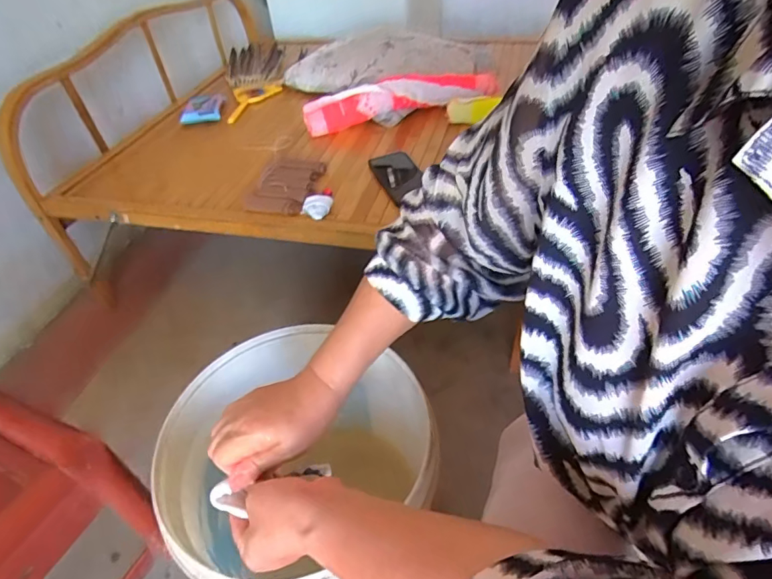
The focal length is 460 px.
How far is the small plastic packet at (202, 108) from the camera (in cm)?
114.8
